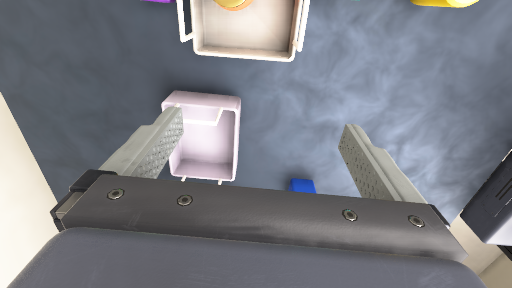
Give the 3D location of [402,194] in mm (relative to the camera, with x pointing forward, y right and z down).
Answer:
(101, 63, 22)

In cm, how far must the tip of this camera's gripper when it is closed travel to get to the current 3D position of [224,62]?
25.2

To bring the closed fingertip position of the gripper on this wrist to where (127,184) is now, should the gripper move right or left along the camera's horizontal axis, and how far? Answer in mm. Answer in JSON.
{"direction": "left", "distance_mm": 45}

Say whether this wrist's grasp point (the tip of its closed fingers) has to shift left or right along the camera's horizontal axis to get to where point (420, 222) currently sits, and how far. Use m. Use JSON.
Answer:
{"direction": "right", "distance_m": 0.045}

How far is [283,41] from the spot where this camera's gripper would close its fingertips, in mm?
240

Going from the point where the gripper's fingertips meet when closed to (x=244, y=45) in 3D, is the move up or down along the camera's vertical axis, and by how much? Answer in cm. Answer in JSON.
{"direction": "up", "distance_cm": 13.9}

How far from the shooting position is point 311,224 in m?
0.067

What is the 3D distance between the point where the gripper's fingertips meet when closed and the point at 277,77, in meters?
0.247

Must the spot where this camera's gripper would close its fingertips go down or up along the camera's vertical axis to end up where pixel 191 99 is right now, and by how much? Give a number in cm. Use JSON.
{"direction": "up", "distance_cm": 6.0}

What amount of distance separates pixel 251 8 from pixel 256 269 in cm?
35.4

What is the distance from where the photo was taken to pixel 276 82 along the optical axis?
39.2 centimetres

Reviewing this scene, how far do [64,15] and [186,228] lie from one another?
1.464 feet

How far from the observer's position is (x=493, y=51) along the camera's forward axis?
0.356 meters

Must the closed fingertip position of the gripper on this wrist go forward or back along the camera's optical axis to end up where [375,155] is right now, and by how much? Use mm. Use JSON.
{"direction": "back", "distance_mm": 38}

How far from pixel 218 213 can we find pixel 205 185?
1.3 centimetres

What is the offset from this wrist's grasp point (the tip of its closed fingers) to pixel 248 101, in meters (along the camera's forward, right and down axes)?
(0.248, -0.018, -0.064)

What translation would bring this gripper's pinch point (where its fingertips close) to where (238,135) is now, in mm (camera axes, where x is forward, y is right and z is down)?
(263, -37, -4)

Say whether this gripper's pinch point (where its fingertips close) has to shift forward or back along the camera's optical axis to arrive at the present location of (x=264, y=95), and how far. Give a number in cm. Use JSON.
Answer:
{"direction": "forward", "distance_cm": 24.1}

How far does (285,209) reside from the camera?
0.071 m

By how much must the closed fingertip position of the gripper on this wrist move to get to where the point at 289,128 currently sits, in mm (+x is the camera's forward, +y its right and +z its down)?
(274, 58, -18)
